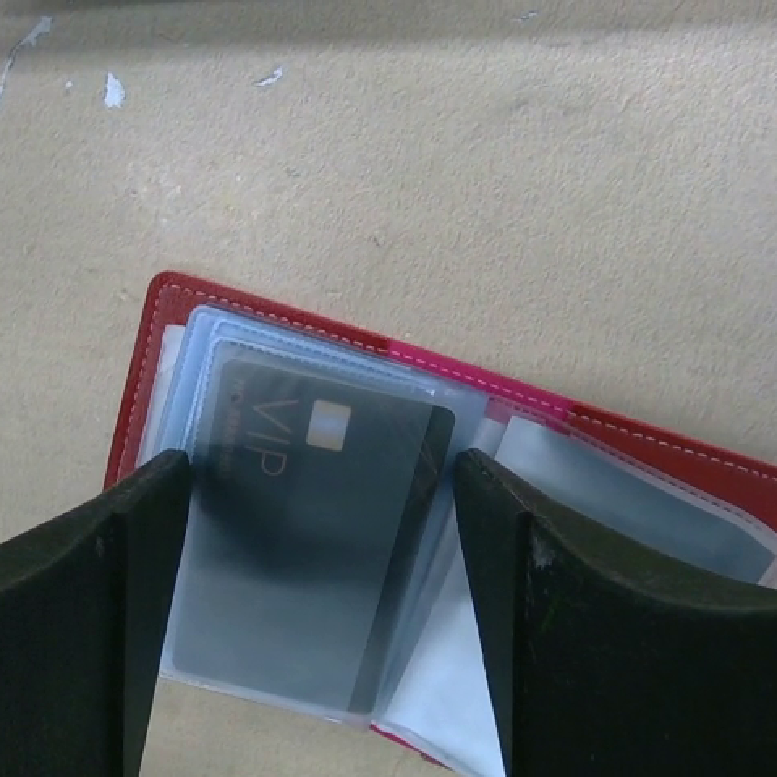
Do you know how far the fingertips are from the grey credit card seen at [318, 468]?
About 0.4 centimetres.
